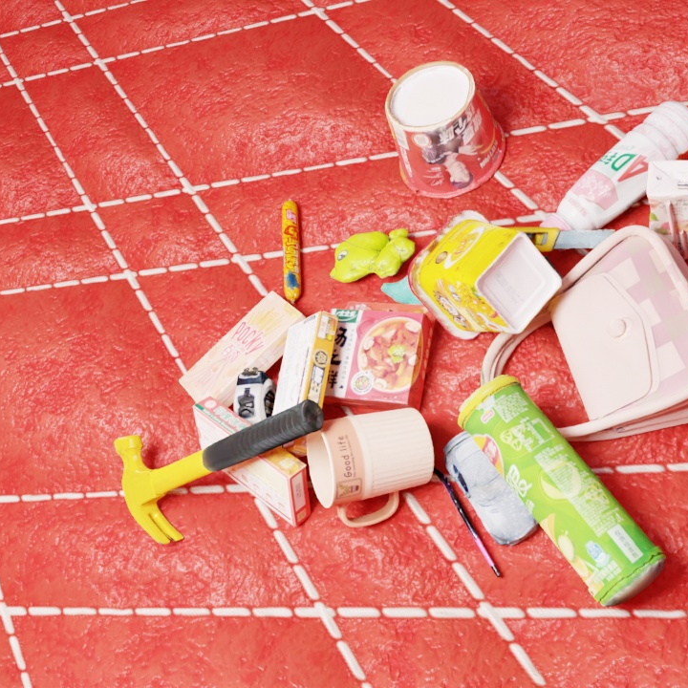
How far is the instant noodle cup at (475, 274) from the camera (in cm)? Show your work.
Endpoints: (435, 238), (525, 328)
Real size ≈ 13.1 cm
Apparent size = √((525 − 435)² + (328 − 238)²) = 127 px
Focal length ≈ 880 px
Distance = focal length × real size / apparent size = 880 × 13.1 / 127 = 90.8 cm
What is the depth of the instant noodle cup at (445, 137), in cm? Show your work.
Endpoints: (427, 63), (462, 194)
Real size ≈ 16.3 cm
Apparent size = √((462 − 427)² + (194 − 63)²) = 136 px
Distance = focal length × real size / apparent size = 880 × 16.3 / 136 = 105.5 cm
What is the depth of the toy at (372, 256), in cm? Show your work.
Endpoints: (334, 259), (415, 248)
Real size ≈ 9.7 cm
Apparent size = √((415 − 334)² + (259 − 248)²) = 82 px
Distance = focal length × real size / apparent size = 880 × 9.7 / 82 = 104.1 cm
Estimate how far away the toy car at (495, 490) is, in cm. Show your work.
Endpoints: (449, 440), (522, 540)
Real size ≈ 12.1 cm
Apparent size = √((522 − 449)² + (540 − 440)²) = 124 px
Distance = focal length × real size / apparent size = 880 × 12.1 / 124 = 85.9 cm
